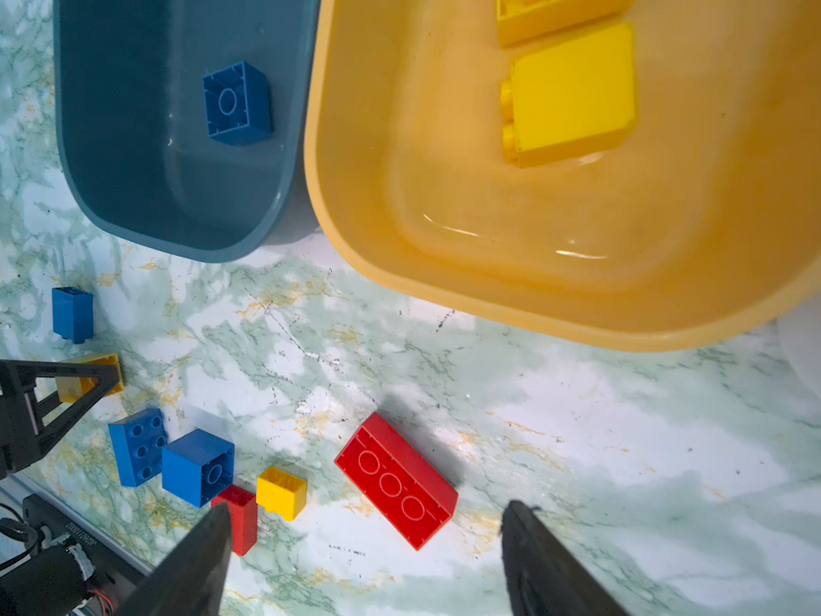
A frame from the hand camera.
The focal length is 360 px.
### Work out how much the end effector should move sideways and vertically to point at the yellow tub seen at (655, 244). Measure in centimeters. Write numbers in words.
Right: twelve centimetres, up: four centimetres

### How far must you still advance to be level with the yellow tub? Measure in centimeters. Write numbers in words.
Nine centimetres

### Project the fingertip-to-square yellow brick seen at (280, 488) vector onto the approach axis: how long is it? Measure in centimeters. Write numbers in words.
Ten centimetres

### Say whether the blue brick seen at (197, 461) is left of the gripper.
Yes

